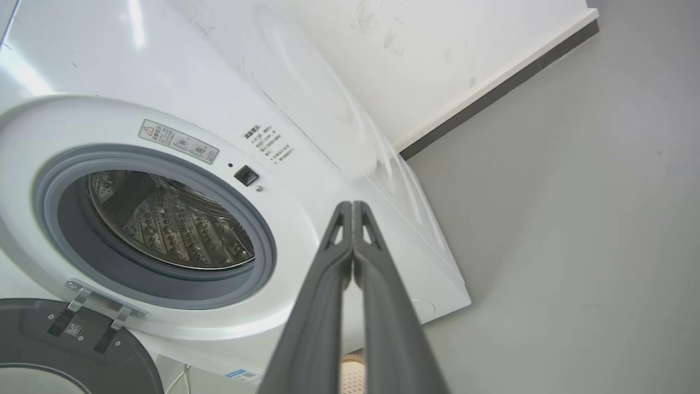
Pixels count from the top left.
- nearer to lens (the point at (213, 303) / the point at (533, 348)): the point at (533, 348)
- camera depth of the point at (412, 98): 0.88 m
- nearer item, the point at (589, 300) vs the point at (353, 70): the point at (589, 300)
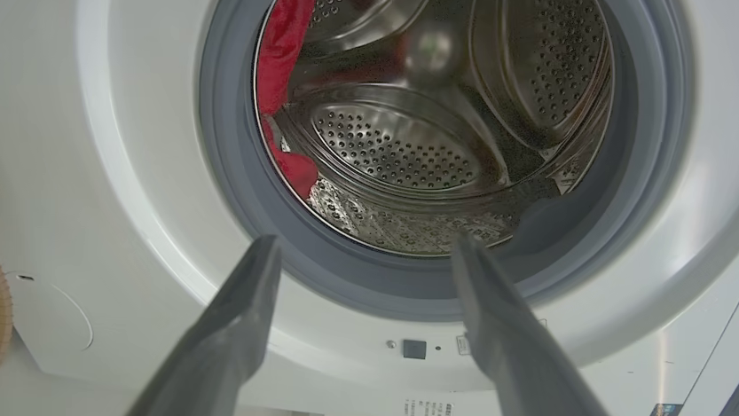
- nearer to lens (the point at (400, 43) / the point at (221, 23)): the point at (221, 23)
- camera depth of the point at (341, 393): 0.45 m
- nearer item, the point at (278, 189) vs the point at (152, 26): the point at (152, 26)
